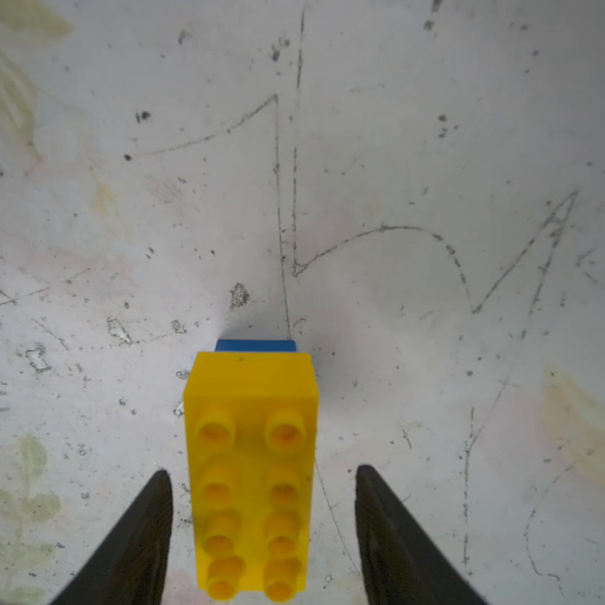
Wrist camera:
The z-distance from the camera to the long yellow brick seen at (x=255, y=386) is 3 in.
